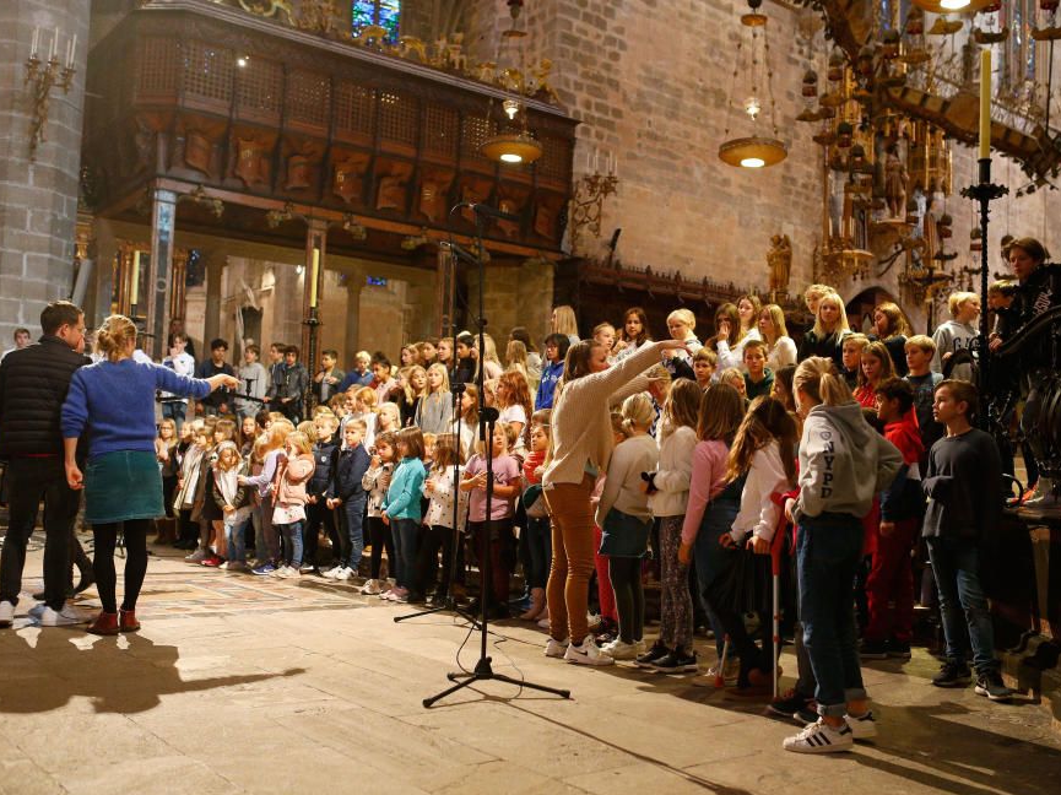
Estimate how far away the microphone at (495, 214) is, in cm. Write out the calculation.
Opposite edges: (465, 205), (519, 219)
Actual span parallel to the image plane ~ 26.1 cm
Apparent span = sqrt((519 - 465)**2 + (219 - 205)**2) = 56 px
Focal length ~ 1020 px
Depth = focal length * actual span / apparent span = 1020 * 26.1 / 56 = 475.4 cm
